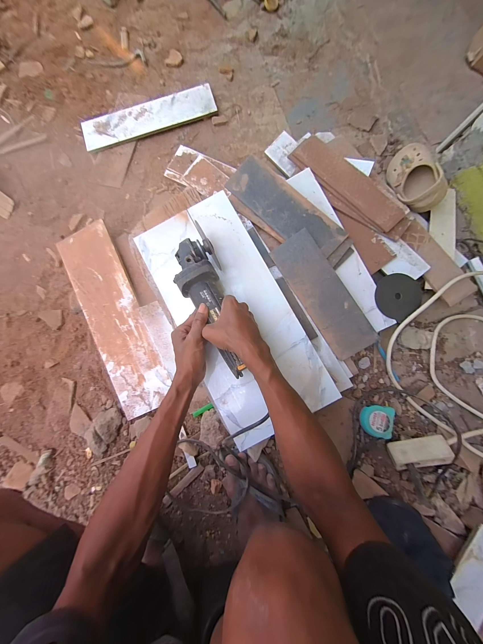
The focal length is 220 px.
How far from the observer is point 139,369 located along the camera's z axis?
0.534m

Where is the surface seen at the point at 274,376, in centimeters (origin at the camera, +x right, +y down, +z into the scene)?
(4.9, 8.0, 31.8)

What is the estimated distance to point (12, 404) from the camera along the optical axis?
566mm

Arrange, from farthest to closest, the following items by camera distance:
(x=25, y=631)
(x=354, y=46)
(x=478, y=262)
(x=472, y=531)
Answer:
(x=354, y=46) → (x=478, y=262) → (x=472, y=531) → (x=25, y=631)

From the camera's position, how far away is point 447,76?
0.567 meters

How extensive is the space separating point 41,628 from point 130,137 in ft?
3.009

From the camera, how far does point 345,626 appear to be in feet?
0.455

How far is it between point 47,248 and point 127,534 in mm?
690

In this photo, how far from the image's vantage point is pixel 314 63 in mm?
609

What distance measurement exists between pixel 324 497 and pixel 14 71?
132.7 cm

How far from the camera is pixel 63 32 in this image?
690 mm

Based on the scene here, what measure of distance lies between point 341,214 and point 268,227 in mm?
180

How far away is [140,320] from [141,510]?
1.243ft

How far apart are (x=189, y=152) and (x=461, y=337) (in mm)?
842

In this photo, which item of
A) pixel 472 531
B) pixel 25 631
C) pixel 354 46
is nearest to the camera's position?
pixel 25 631

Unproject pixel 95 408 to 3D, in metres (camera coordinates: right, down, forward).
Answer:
(-0.374, 0.222, 0.556)

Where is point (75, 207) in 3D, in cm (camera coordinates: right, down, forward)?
(-46.6, -32.2, 60.9)

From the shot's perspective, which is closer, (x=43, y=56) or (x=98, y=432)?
(x=98, y=432)

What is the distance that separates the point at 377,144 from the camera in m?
0.576

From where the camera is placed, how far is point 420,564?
402mm

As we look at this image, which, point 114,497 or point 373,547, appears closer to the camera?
point 373,547

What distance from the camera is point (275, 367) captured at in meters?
0.327

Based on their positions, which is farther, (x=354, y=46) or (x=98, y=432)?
(x=354, y=46)
